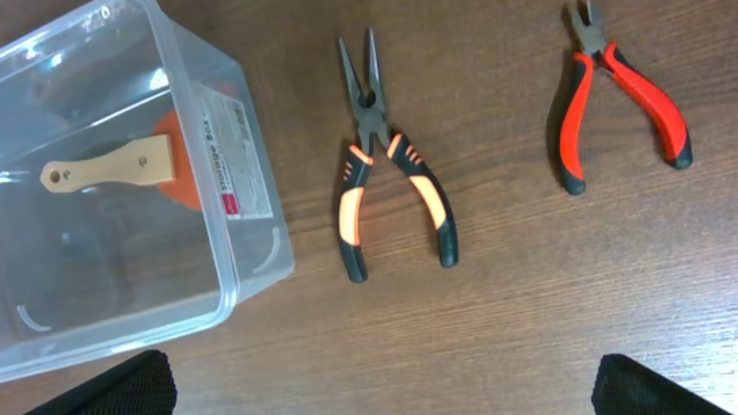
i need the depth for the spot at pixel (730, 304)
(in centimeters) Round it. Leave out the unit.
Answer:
24
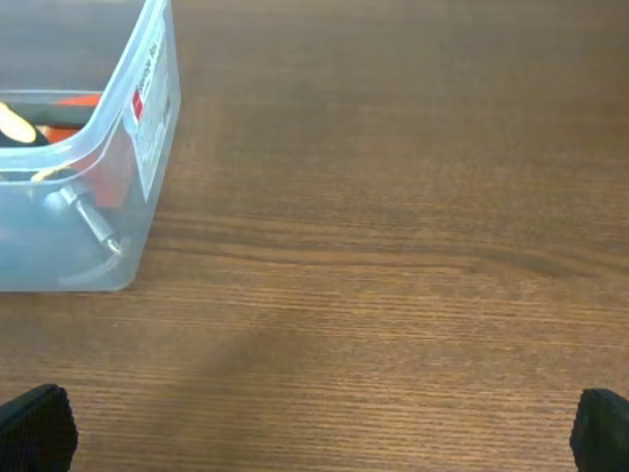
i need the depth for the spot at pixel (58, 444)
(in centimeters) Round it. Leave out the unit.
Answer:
9
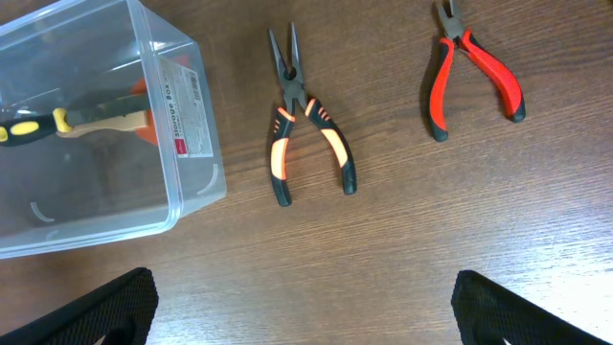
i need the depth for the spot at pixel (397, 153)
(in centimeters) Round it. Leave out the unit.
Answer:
27
